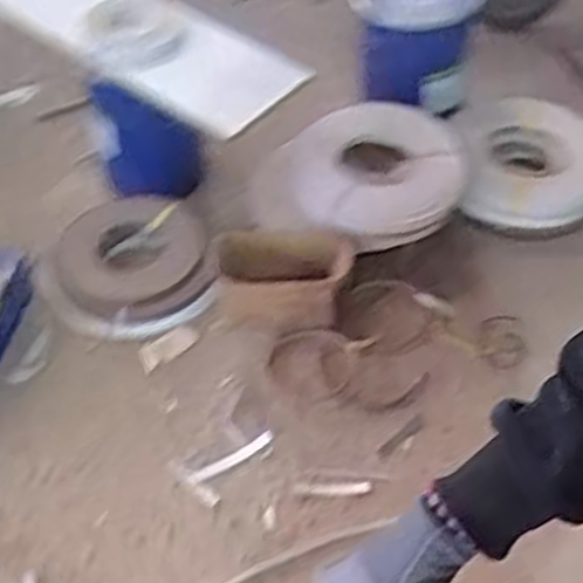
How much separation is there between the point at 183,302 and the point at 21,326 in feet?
1.208

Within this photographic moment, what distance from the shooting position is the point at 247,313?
194.7cm

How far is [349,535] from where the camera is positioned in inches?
62.73

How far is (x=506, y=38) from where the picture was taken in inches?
92.68

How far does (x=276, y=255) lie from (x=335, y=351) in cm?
25.3

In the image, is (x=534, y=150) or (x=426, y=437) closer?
(x=426, y=437)

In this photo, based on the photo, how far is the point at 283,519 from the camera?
63.71 inches

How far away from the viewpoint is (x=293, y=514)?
1.623m

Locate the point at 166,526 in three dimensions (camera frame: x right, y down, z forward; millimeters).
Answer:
(-246, 463, 1617)

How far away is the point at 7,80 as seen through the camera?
2.630m

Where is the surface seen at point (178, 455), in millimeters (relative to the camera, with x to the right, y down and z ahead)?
(-238, 346, 1736)

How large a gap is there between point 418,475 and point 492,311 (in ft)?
1.512

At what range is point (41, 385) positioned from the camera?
1851 millimetres

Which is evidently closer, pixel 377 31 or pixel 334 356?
pixel 334 356

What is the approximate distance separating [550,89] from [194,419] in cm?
139.0

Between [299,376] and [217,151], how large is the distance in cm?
68.8

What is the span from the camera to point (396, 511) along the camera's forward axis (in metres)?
1.625

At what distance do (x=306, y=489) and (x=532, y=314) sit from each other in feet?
2.271

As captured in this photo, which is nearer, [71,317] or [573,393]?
[573,393]

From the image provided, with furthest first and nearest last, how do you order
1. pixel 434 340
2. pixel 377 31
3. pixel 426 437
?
pixel 377 31, pixel 434 340, pixel 426 437

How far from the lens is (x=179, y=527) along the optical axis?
63.42 inches

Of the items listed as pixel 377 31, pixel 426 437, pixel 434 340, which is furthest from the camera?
pixel 377 31

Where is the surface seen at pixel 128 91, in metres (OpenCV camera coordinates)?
(-0.380, -0.462, 1.996)
